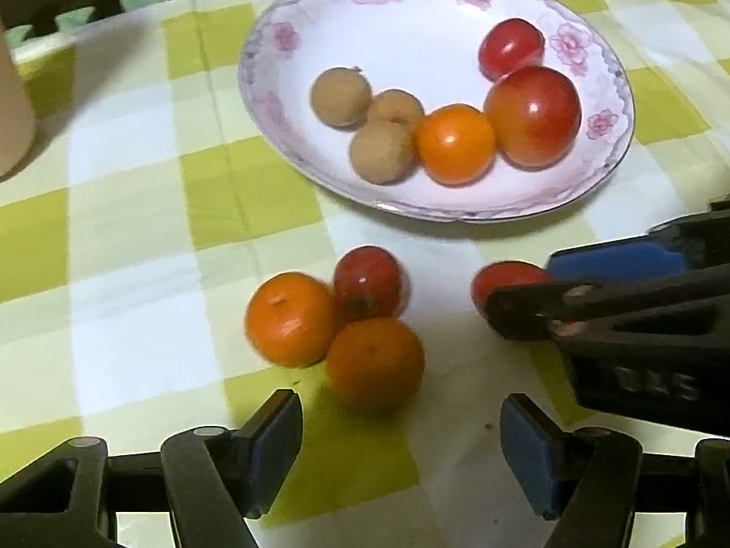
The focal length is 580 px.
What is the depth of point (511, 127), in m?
0.226
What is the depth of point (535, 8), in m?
0.285
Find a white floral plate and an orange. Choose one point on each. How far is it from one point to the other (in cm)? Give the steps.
White floral plate: at (412, 22), depth: about 29.3 cm
Orange: at (293, 313), depth: about 18.6 cm
Offset in the image plane: about 15.6 cm
Depth offset = 29.3 - 18.6 = 10.7 cm
Total distance = sqrt(offset in the image plane^2 + depth offset^2) = sqrt(15.6^2 + 10.7^2) = 18.9 cm
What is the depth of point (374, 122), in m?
0.225
